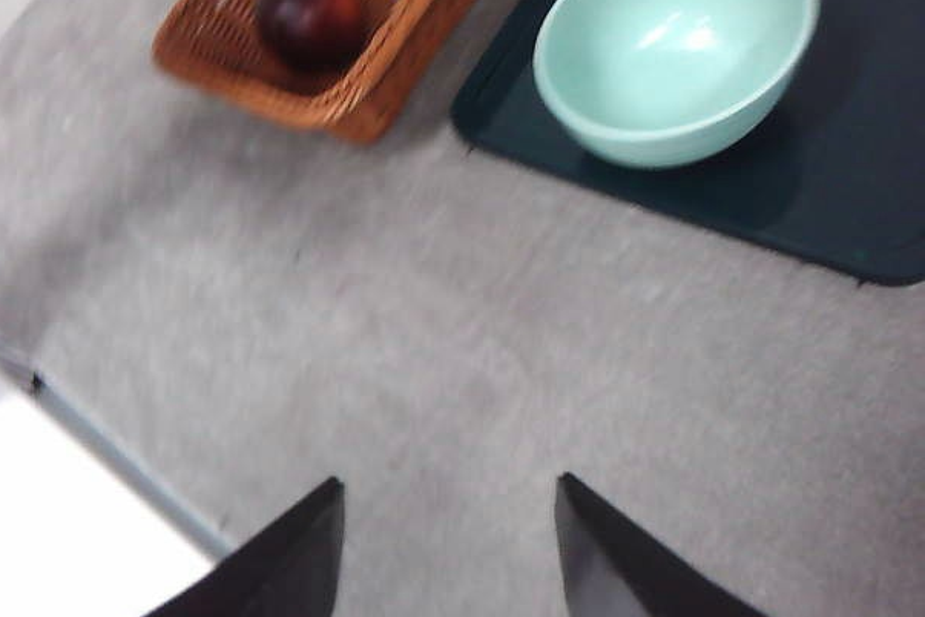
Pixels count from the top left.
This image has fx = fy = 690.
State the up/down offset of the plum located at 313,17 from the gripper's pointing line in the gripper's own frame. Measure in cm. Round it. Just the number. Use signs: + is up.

10

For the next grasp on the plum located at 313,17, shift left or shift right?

left

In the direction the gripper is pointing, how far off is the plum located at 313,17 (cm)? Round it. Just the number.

36

